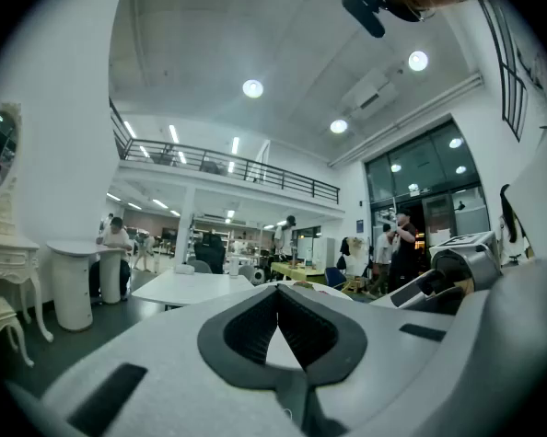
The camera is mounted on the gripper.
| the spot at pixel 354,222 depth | 4.91 m. |
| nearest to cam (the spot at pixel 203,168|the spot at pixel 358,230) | The spot at pixel 203,168. |
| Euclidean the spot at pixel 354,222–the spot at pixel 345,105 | 4.12 m. |
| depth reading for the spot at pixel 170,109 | 3.46 m. |
